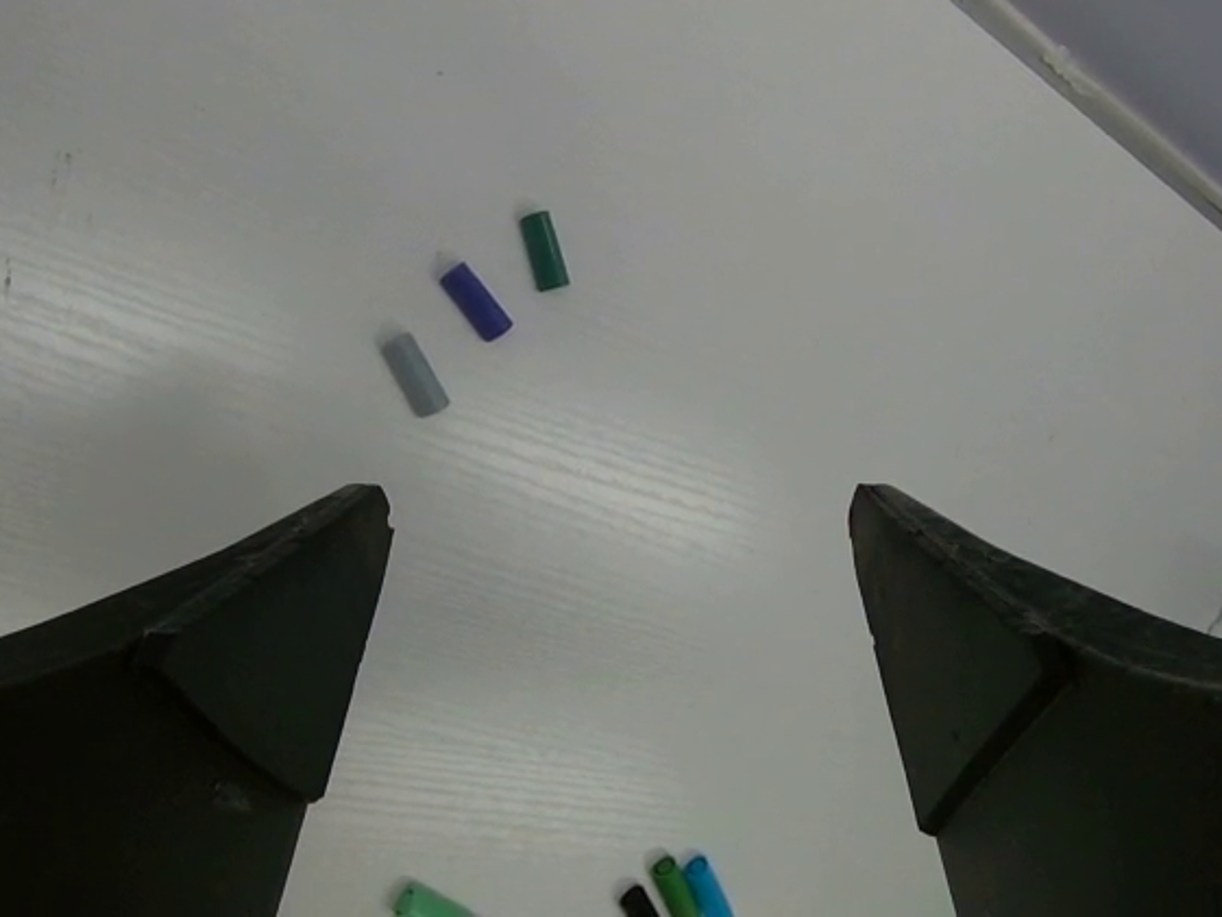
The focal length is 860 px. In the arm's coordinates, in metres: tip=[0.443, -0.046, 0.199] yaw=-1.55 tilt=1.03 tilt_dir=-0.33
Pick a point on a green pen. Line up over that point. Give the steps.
Green pen: pixel (667, 874)
Spot straight below the gripper: (387, 473)
Gap right in the picture: about 0.119 m
Gap up in the picture: about -0.175 m
Picture right, in the arm's axes = (cos(yaw), sin(yaw)) = (cos(-1.55), sin(-1.55)) = (0.021, -1.000)
Picture up, in the arm's axes = (-sin(yaw), cos(yaw)) = (1.000, 0.021)
Move = gap right * picture right + gap up * picture up = 0.119 * (0.021, -1.000) + (-0.175) * (1.000, 0.021) = (-0.173, -0.123) m
Goal = tip + move = (0.443, -0.046) + (-0.173, -0.123) = (0.270, -0.169) m
Length of the move = sqrt((-0.173)^2 + (-0.123)^2) = 0.212 m
Already lined up (within 0.02 m)? 0.212 >= 0.02, so no
